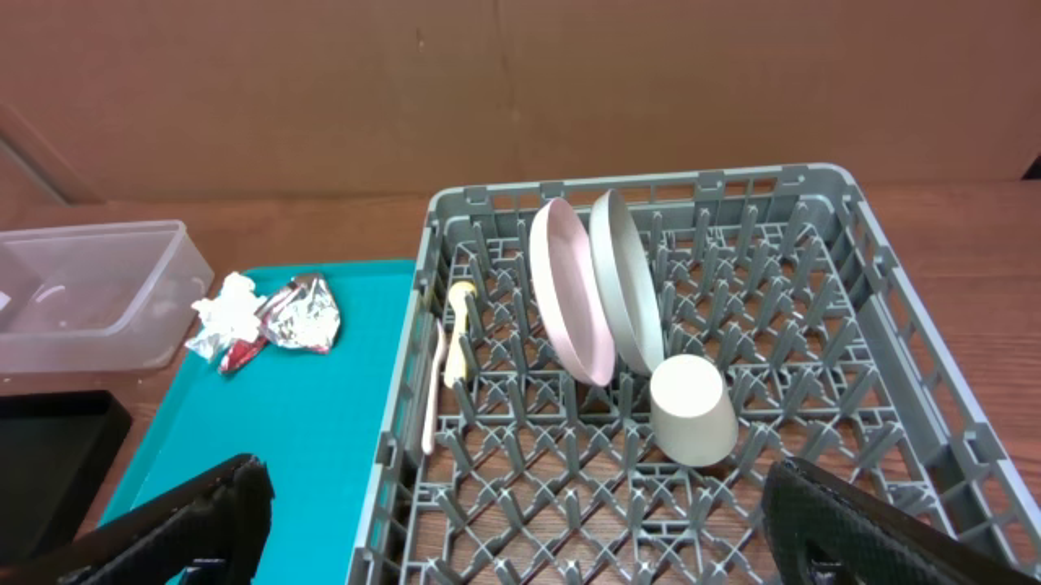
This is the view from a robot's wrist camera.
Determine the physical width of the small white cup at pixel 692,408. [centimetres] 6.8 centimetres
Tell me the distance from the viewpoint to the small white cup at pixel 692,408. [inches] 16.3 inches
